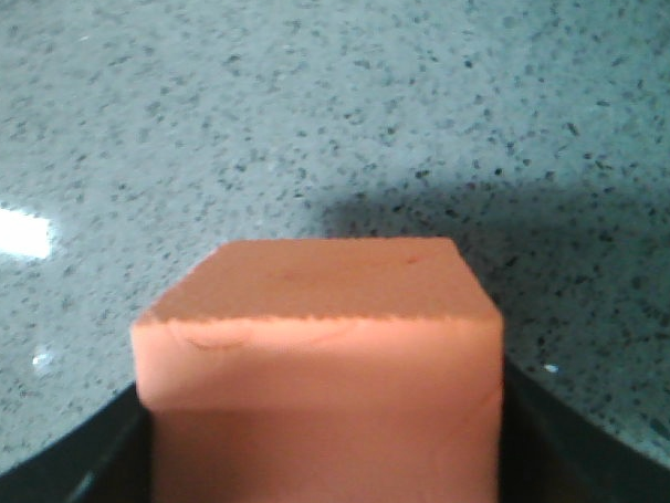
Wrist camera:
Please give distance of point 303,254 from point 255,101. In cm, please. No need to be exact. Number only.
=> 8
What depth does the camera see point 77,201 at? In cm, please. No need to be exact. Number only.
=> 20
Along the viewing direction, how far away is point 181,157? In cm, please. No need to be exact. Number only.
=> 18
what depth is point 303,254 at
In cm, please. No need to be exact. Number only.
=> 11
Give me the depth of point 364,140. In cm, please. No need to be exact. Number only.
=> 17
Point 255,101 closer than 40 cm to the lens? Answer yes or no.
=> Yes.
